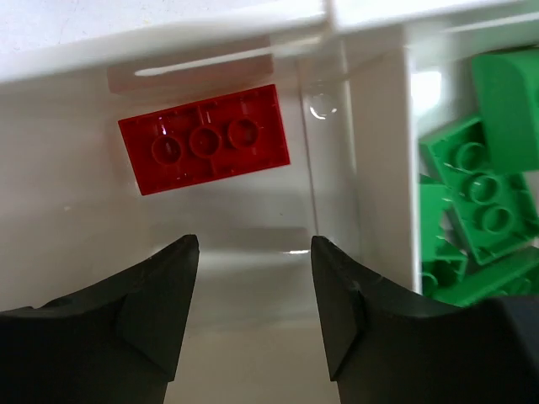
If you number the objects in this photo along a horizontal line so that the red block located at <225, 136> gets a smaller number than the green brick located at <493, 215>, do you start counting from the left or right?
(A) right
(B) left
Answer: B
Is this statement true or false: the red block located at <225, 136> is not to the left of the green brick located at <493, 215>?
(A) true
(B) false
Answer: B
